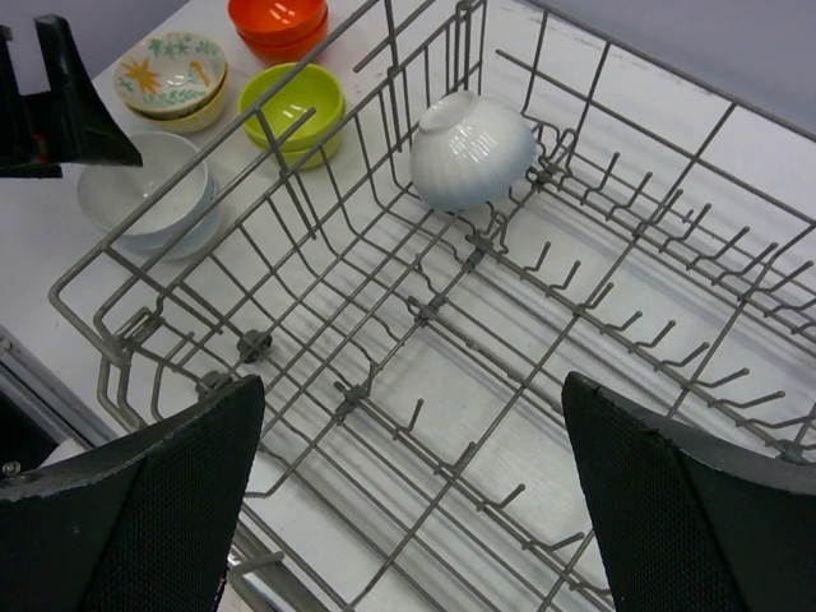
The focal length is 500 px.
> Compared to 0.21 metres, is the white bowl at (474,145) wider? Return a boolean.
False
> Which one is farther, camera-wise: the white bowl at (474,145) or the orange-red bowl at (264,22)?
The orange-red bowl is farther.
